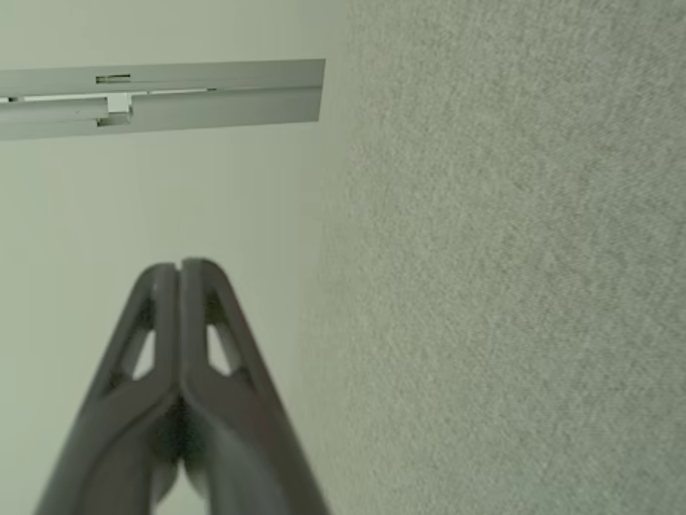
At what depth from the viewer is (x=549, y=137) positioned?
0.214 m

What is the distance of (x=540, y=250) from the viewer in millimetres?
222

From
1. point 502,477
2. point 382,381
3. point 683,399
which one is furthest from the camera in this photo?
point 382,381

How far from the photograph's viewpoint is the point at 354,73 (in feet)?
1.186

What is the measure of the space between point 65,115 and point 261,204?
24.9 cm

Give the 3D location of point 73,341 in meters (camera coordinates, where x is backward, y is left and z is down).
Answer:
(-0.871, 0.334, 0.108)

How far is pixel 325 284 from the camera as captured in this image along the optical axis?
430 millimetres

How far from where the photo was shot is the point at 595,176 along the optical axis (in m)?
0.199

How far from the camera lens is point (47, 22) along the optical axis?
0.645 meters

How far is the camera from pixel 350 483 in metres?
0.402

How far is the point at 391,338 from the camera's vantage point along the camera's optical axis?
0.330 meters

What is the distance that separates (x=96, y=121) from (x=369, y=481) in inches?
19.43

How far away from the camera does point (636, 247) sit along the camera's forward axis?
0.618 feet

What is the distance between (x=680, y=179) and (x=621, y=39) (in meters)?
0.037

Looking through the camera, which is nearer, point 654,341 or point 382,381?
point 654,341

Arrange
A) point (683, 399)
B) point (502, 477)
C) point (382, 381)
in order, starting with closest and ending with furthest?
point (683, 399)
point (502, 477)
point (382, 381)

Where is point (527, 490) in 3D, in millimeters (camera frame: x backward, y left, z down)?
(-240, -53, 69)

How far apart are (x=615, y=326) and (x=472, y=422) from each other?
8.2cm

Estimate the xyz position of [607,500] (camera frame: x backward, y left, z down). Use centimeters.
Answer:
(-20.7, -6.5, 6.1)

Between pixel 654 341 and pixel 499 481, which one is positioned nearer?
pixel 654 341

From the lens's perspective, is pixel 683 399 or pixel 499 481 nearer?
pixel 683 399

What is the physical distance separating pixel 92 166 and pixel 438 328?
55.5cm

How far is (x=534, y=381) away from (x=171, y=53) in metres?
0.576
